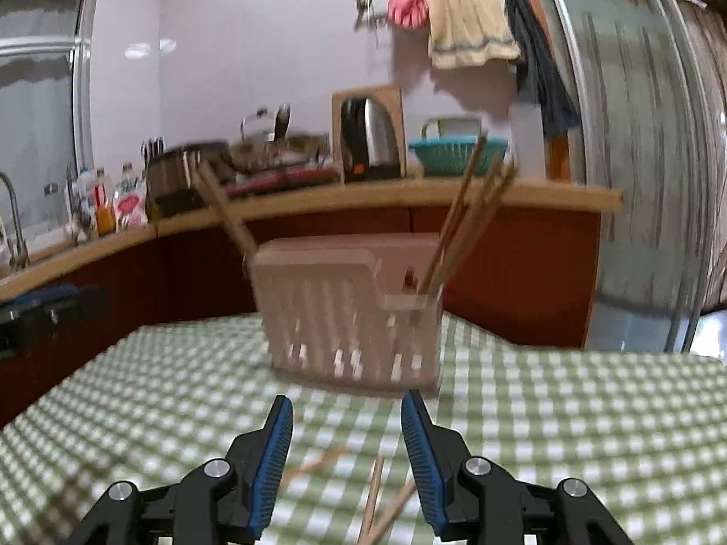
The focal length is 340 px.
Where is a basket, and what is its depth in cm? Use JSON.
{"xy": [341, 318], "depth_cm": 29.8}
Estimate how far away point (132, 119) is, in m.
1.16
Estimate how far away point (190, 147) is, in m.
0.88
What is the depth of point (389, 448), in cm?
26.5
